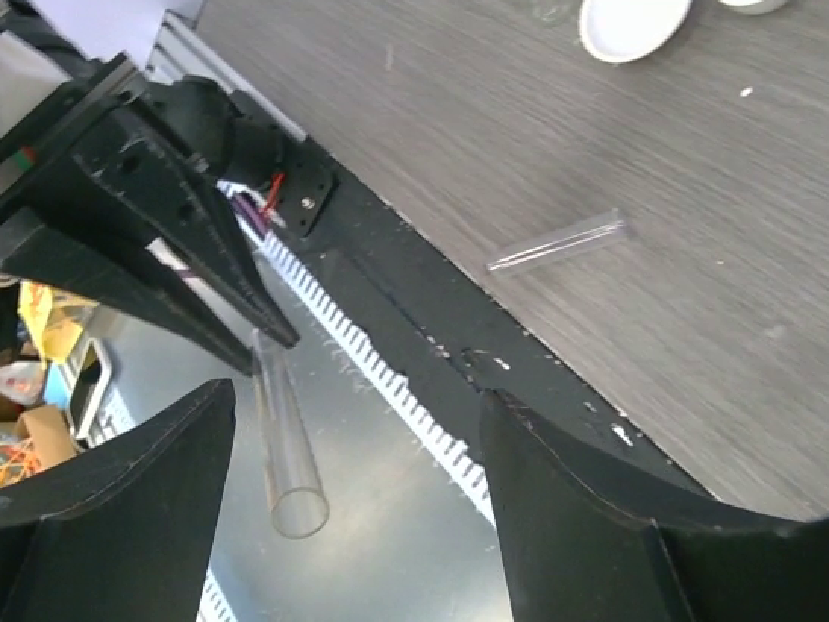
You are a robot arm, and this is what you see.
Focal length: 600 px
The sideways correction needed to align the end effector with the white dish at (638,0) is 16.6 centimeters right.
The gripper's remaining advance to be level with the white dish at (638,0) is 29.4 centimeters.
